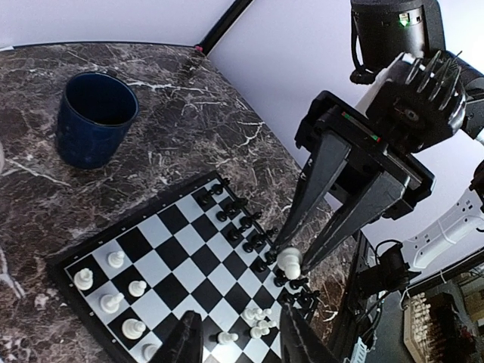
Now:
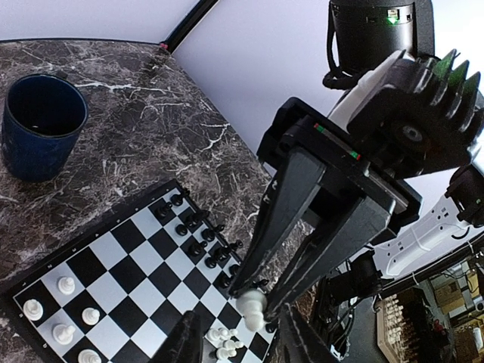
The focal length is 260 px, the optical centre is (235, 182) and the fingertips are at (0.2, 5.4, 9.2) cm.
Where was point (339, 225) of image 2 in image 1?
[361, 194]
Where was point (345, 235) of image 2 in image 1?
[367, 202]
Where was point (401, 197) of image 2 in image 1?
[415, 175]
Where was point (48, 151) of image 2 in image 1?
[101, 140]
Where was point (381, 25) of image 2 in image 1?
[394, 27]
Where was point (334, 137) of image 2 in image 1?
[358, 122]
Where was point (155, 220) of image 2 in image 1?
[197, 206]
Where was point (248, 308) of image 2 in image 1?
[287, 261]
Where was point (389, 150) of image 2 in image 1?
[397, 128]
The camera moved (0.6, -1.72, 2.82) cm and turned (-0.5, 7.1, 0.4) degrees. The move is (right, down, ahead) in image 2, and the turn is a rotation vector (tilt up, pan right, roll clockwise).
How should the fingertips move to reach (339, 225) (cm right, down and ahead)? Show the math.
Same point in image 1: (361, 194)
Lens distortion: too large to triangulate
Depth ≈ 11.5 cm
Right of the camera ≈ 4.9 cm
Down from the camera ≈ 2.0 cm
Offset = (right, down, depth) - fingertips = (4.9, 2.0, 11.5) - (0.2, 5.4, 9.2) = (4.7, -3.4, 2.3) cm
Between the fingers? no
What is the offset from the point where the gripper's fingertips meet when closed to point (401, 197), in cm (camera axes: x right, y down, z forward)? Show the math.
Same point in image 1: (415, 175)
Lens distortion: too large to triangulate
Depth ≈ 12.5 cm
Right of the camera ≈ 9.3 cm
Down from the camera ≈ 0.8 cm
Offset = (right, down, depth) - fingertips = (9.3, 0.8, 12.5) - (0.2, 5.4, 9.2) = (9.1, -4.6, 3.3) cm
Between the fingers? no
